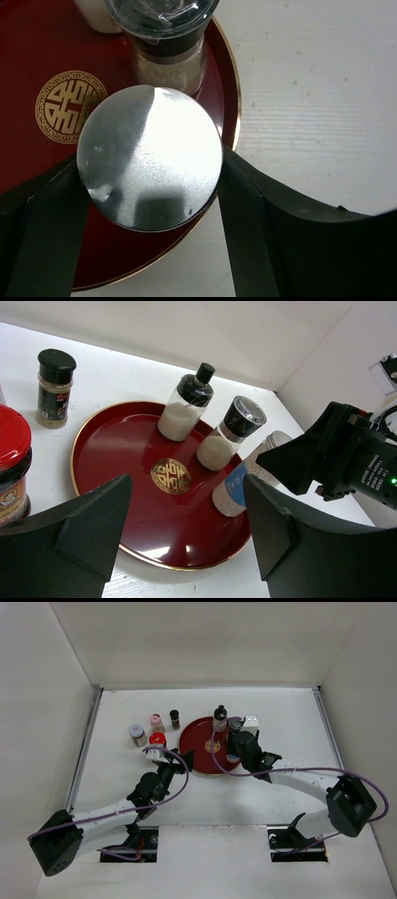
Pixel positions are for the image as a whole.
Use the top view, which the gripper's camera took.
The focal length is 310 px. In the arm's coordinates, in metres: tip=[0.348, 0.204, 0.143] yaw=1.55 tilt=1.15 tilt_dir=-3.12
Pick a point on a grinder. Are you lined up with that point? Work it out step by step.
Grinder: pixel (164, 4)
Where the gripper would land, going straight down: (154, 153)
Error right in the picture ≈ 0.008 m
Error up in the picture ≈ 0.071 m
Picture right, in the arm's axes = (cos(yaw), sin(yaw)) = (cos(1.55), sin(1.55)) = (0.021, 1.000)
Picture up, in the arm's axes = (-sin(yaw), cos(yaw)) = (-1.000, 0.021)
Move = error right × picture right + error up × picture up = 0.008 × (0.021, 1.000) + 0.071 × (-1.000, 0.021) = (-0.071, 0.009) m
New position = tip + move = (0.348, 0.204) + (-0.071, 0.009) = (0.277, 0.213) m
Distance to move = √((-0.071)² + 0.009²) = 0.072 m
Lined up (within 0.02 m)? 0.072 ≥ 0.02, so no
